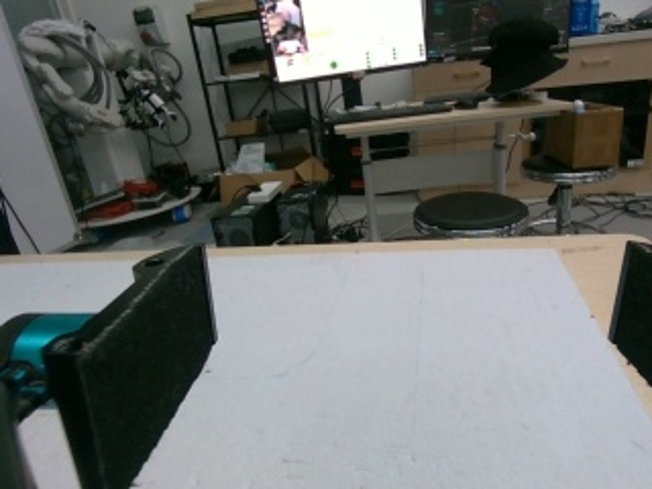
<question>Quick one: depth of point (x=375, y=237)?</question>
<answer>The scene depth at point (x=375, y=237) is 2.02 m.</answer>
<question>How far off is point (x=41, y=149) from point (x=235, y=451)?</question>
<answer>The distance separating point (x=235, y=451) and point (x=41, y=149) is roughly 2.77 m.</answer>
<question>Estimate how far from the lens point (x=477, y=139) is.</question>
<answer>The distance from the camera to point (x=477, y=139) is 2.53 m.</answer>
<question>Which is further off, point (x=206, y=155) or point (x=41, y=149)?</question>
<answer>In terms of distance to the camera, between point (x=206, y=155) and point (x=41, y=149) the larger belongs to point (x=206, y=155).</answer>
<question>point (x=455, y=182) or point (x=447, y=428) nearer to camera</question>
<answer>From the camera's viewpoint, the closer of point (x=455, y=182) and point (x=447, y=428) is point (x=447, y=428).</answer>
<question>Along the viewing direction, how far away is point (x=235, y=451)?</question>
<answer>In camera coordinates, point (x=235, y=451) has a depth of 0.25 m.</answer>
